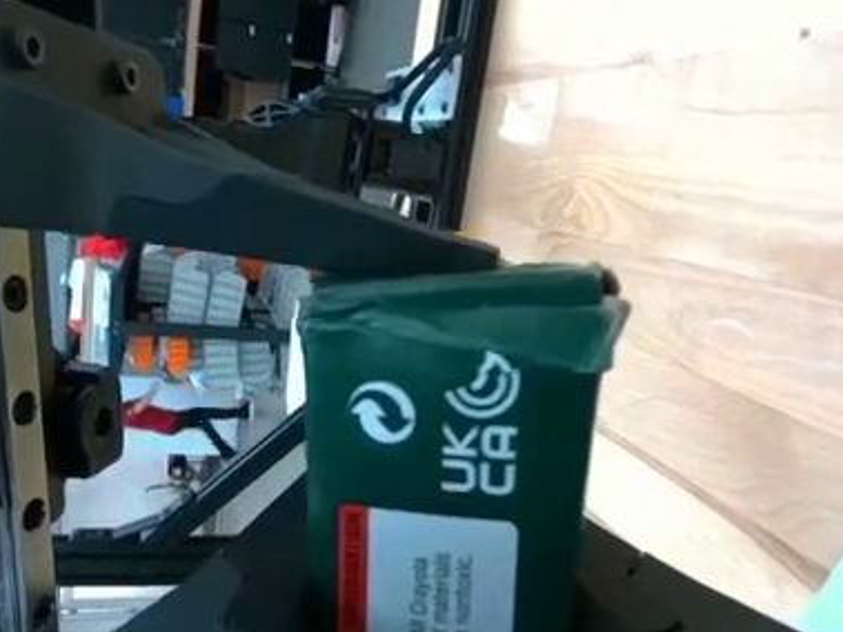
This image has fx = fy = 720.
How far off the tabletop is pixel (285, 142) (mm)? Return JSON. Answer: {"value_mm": 152}
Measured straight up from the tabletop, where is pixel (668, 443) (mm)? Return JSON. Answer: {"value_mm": 0}
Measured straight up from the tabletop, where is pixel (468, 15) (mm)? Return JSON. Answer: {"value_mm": 18}
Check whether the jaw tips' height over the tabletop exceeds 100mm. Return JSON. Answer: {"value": true}
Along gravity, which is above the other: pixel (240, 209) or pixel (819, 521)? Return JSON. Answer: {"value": "pixel (240, 209)"}
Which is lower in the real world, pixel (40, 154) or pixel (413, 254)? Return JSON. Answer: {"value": "pixel (413, 254)"}
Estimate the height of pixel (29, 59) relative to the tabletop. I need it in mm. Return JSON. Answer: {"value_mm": 256}
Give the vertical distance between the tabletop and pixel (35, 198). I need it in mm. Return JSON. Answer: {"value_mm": 254}
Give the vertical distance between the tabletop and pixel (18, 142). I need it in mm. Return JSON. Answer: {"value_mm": 256}
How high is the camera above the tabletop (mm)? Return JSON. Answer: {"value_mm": 238}
